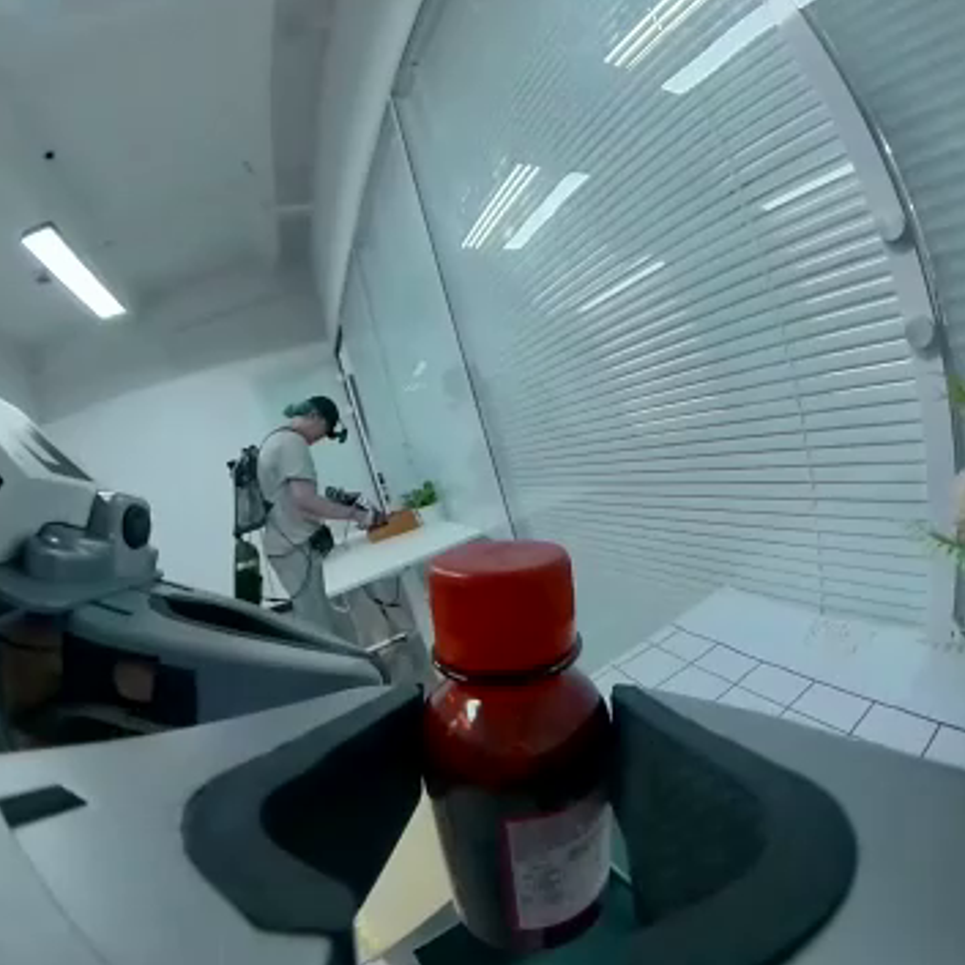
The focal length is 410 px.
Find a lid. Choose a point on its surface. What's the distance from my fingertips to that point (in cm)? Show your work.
Where the fingertips would meet: pixel (489, 680), depth ≈ 10.7 cm
Lid: pixel (501, 600), depth ≈ 9.1 cm
Forward = object depth - fingertip depth = 9.1 - 10.7 = -1.6 cm
Right of the fingertips ≈ 0.4 cm
Down from the fingertips ≈ -2.7 cm
Straight-line distance = √(forward² + right² + down²) = √((-1.6)² + 0.4² + (-2.7)²) = 3.2 cm
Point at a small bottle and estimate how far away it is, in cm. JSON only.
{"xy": [520, 734], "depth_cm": 8.9}
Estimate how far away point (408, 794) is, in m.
0.10
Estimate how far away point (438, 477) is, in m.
1.92
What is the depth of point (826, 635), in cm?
41.7
